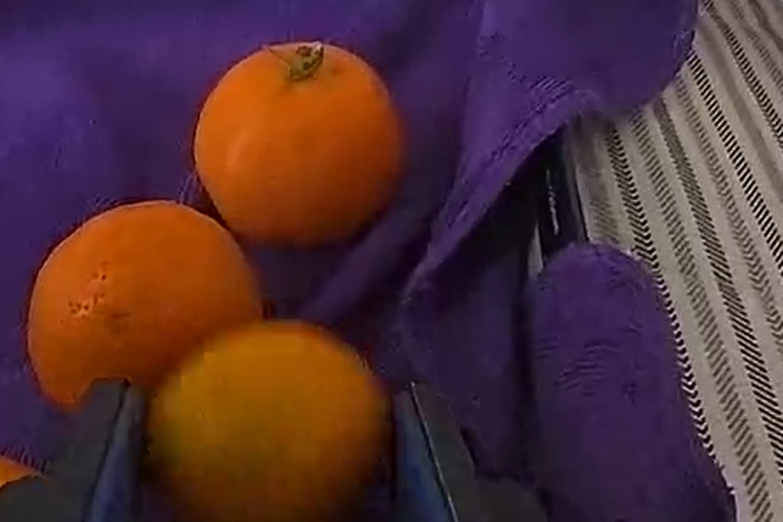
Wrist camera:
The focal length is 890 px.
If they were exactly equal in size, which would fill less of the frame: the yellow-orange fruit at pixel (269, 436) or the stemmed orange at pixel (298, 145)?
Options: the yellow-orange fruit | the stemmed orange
the stemmed orange
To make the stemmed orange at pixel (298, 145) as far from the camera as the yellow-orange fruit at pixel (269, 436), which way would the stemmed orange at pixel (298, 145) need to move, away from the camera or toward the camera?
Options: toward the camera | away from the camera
toward the camera
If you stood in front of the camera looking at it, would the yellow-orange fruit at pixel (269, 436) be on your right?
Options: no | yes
yes
